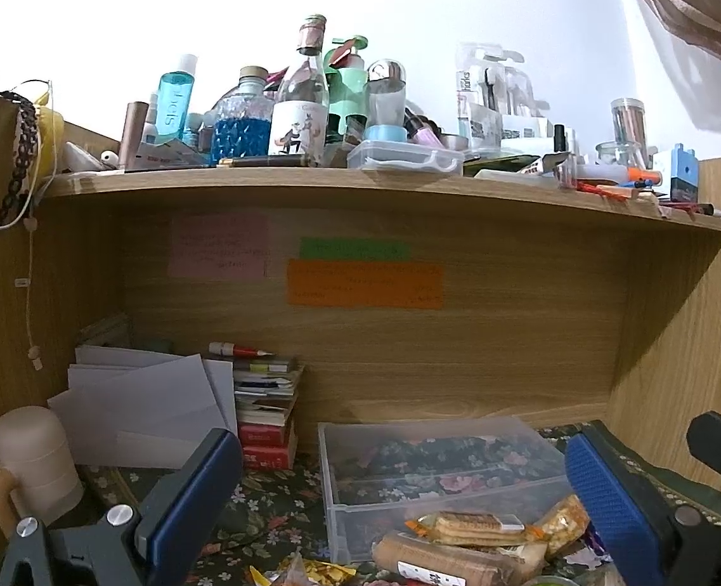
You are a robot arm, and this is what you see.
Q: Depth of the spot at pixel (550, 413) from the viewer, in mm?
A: I'd say 553 mm.
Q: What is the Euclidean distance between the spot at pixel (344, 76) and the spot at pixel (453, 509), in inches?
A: About 18.6 in apart.
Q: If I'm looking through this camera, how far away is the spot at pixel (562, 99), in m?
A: That's 0.506 m.
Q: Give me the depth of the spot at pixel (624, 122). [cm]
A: That's 43.3 cm.
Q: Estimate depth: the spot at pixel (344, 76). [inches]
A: About 16.3 in from the camera.
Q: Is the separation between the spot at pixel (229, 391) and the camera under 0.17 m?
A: no
